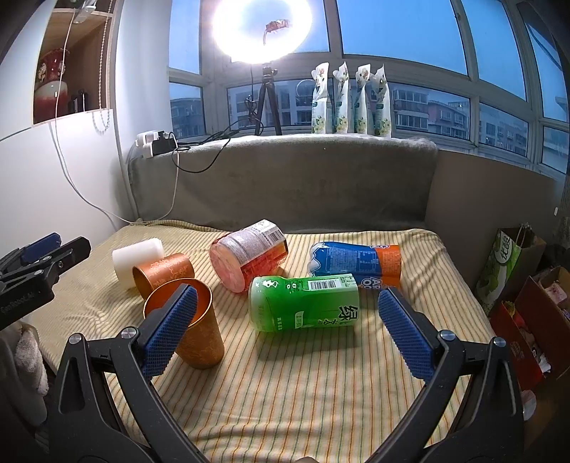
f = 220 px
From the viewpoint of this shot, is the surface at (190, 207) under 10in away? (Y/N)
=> N.
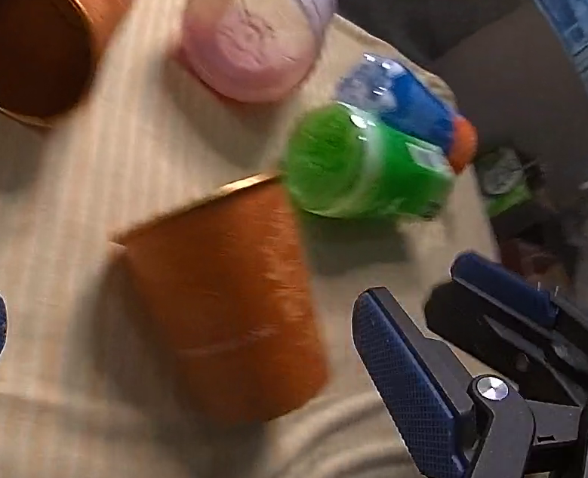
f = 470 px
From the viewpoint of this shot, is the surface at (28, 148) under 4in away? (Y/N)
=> N.
